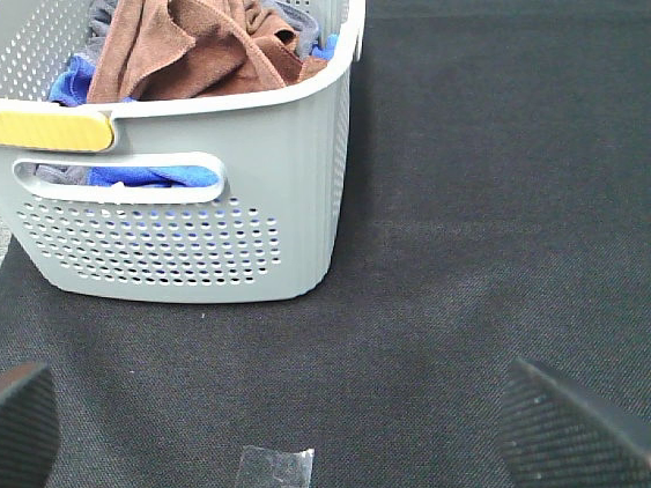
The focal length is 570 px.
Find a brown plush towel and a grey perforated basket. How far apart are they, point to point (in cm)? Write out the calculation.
Brown plush towel: at (194, 46), depth ≈ 45.2 cm
Grey perforated basket: at (177, 238), depth ≈ 36.4 cm
Offset in the image plane ≈ 15.4 cm
Depth offset = 45.2 - 36.4 = 8.8 cm
Total distance = √(offset in the image plane² + depth offset²) = √(15.4² + 8.8²) = 17.7 cm
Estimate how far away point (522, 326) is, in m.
0.40
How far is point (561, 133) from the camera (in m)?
0.53
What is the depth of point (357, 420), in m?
0.37
